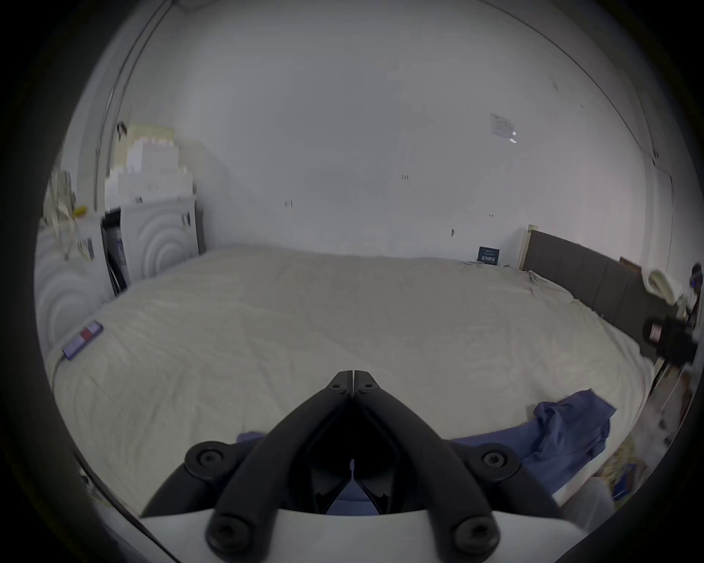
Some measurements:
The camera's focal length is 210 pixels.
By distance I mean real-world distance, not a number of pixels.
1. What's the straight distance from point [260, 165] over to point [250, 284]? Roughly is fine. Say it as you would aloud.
Eighty-two centimetres
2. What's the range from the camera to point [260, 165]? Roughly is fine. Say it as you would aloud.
One hundred two centimetres
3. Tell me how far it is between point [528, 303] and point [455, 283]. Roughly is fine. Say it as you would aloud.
Thirty-four centimetres
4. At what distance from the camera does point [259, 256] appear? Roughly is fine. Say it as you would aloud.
Ninety-five centimetres
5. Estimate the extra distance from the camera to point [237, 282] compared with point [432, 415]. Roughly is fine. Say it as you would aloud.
Thirty-six centimetres
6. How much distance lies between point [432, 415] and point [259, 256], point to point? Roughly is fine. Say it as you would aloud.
Ninety-five centimetres
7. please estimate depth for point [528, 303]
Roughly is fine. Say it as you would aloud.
Sixty-five centimetres
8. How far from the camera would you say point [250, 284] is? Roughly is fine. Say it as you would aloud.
Sixty-four centimetres
